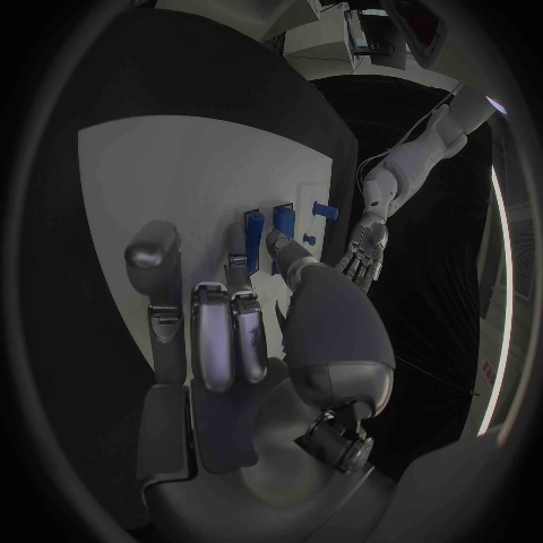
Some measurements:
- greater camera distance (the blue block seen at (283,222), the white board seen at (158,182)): blue block
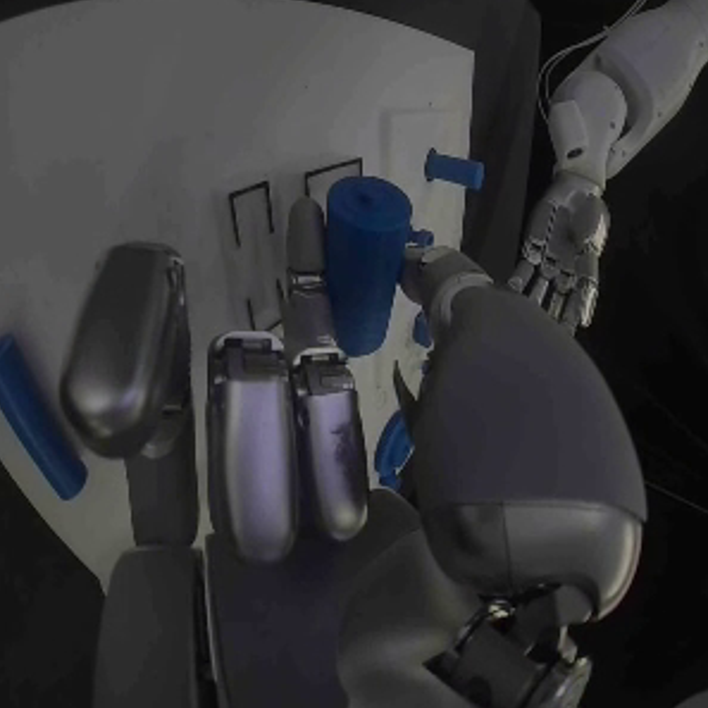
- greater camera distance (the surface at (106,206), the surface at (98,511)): surface at (98,511)
